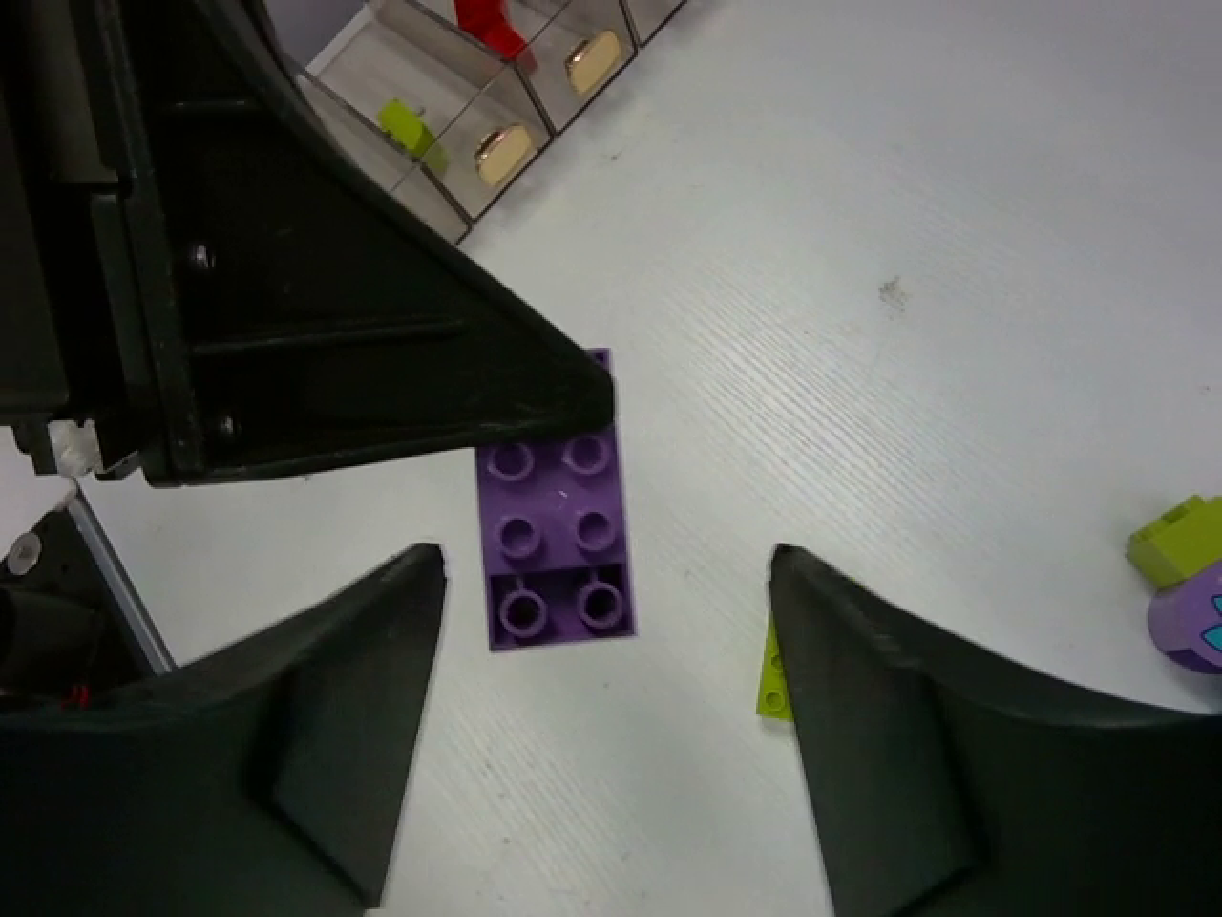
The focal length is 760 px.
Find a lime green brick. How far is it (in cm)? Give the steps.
Pixel: (1177, 545)
Opposite edges: (1165, 515), (1200, 569)
Apparent size = sqrt((1200 - 1165)^2 + (569 - 515)^2) = 64 px
True size ≈ 2.3 cm
Distance = focal length * true size / apparent size = 760 * 2.3 / 64 = 27.3 cm
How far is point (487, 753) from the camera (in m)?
0.378
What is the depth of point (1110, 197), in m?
0.363
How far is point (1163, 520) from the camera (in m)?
0.292
